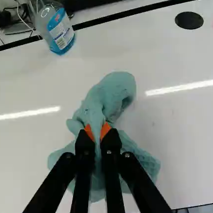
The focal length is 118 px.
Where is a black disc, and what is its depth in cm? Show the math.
Location: (188, 21)
Edges: (175, 20), (203, 20)
Apparent size = 203 − 175 = 28 px
Actual size ≈ 9.1 cm
Depth = focal length × actual size / apparent size = 118 × 9.1 / 28 = 38.4 cm
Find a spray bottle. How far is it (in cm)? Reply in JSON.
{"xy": [61, 28], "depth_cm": 37.8}
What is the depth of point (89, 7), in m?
0.50
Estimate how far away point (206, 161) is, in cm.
25.3
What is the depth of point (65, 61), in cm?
43.0
